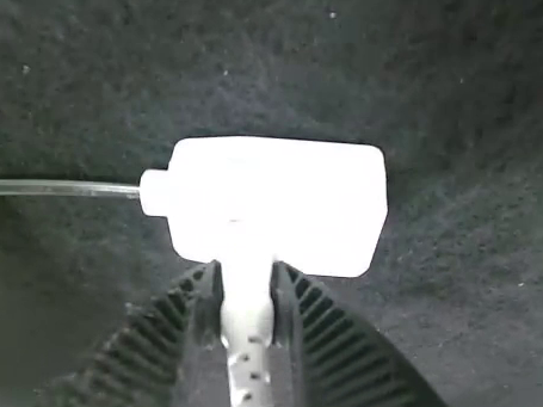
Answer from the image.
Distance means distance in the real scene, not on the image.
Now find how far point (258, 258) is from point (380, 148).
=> About 3.8 centimeters.
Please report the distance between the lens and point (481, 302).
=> Roughly 17.2 centimeters from the viewpoint.
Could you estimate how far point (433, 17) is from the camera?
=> Close to 10.1 centimeters.
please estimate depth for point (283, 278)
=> Depth: 12.4 centimeters.
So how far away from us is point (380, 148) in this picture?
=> Close to 12.5 centimeters.
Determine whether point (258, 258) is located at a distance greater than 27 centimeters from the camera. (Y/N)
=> N
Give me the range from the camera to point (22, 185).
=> About 13.6 centimeters from the camera.
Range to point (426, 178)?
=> Its depth is about 13.2 centimeters.
